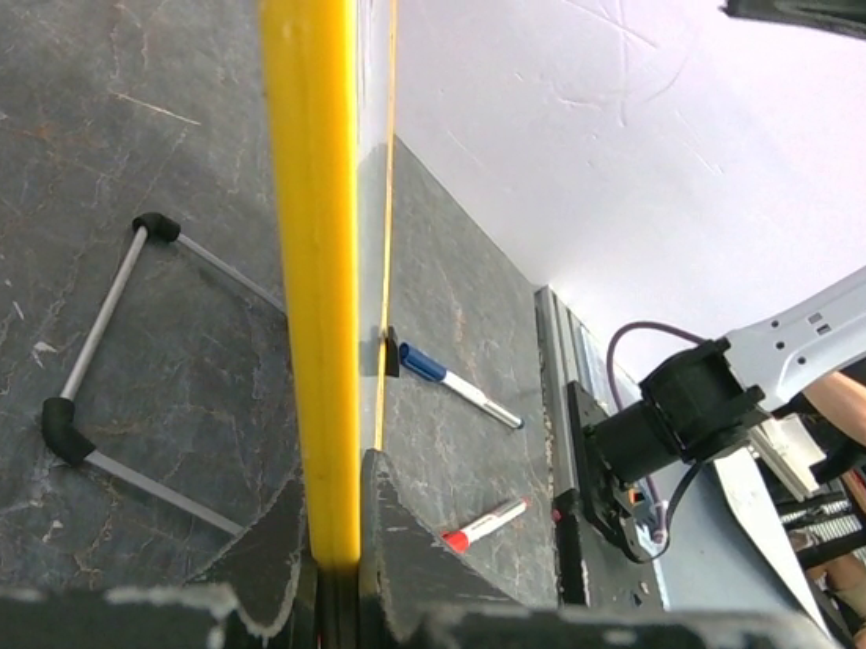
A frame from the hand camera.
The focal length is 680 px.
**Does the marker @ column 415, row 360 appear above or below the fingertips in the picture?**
Above.

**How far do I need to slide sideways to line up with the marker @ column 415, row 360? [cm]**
Right: 4.8 cm.

